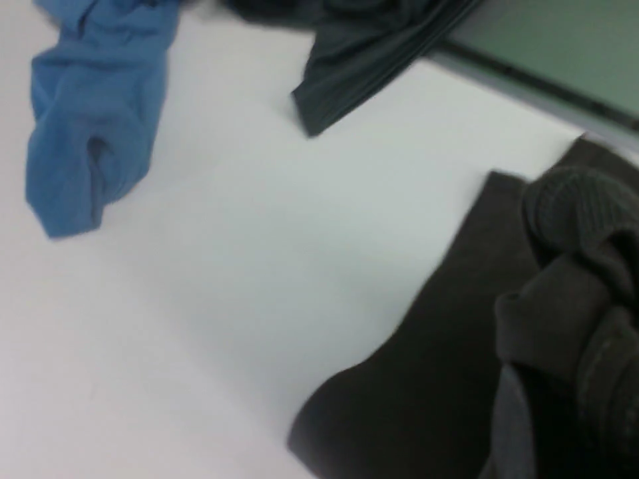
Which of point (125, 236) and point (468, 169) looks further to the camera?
point (125, 236)

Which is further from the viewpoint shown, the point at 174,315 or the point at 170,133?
the point at 170,133

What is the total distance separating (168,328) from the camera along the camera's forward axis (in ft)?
1.410

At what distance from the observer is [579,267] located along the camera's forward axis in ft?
0.385

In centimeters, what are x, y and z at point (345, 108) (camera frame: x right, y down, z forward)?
(1.8, -9.3, 42.7)

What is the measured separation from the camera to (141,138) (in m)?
0.496

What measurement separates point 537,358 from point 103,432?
1.259 ft

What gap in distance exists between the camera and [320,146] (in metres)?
0.426

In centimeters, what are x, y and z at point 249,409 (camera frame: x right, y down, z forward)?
(-4.4, 10.7, 37.9)

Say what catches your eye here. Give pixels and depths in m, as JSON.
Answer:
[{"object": "blue shirt", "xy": [90, 113], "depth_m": 0.487}]

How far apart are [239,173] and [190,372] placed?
5.80 inches

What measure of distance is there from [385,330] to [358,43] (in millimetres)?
203

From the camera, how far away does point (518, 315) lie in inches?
4.55

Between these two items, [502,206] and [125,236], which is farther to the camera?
[125,236]

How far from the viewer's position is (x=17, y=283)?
1.689 ft

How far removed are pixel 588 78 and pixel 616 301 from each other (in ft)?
0.925

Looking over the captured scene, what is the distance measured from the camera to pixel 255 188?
17.30 inches

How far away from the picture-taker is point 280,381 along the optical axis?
0.376m
